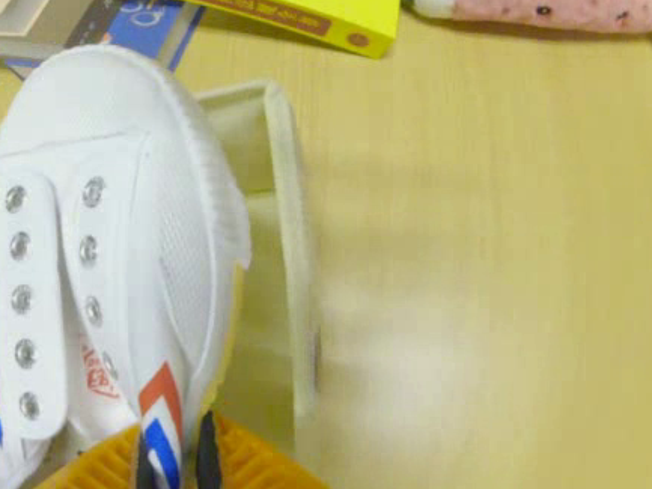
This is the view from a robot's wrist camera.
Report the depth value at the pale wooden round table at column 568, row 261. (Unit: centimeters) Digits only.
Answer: 34.2
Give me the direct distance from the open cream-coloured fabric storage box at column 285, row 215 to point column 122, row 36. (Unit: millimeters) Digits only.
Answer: 296
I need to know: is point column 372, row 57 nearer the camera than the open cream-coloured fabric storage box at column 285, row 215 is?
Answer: no
